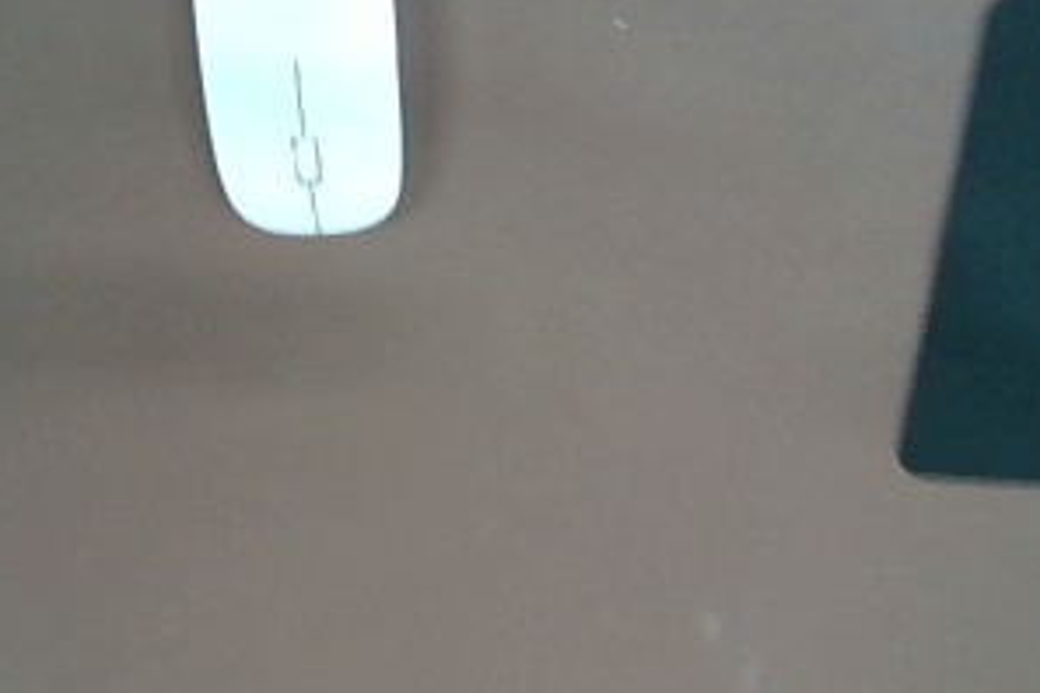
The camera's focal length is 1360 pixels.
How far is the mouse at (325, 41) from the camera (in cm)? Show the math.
Physical span ~ 5.9 cm
Endpoints: (198, 49), (398, 38)
Span in pixels = sqrt((398 - 198)**2 + (49 - 38)**2) = 200 px
Depth = focal length * physical span / span in pixels = 1360 * 5.9 / 200 = 40.1 cm
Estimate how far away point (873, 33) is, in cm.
39.6
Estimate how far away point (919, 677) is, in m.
0.483
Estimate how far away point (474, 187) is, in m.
0.419
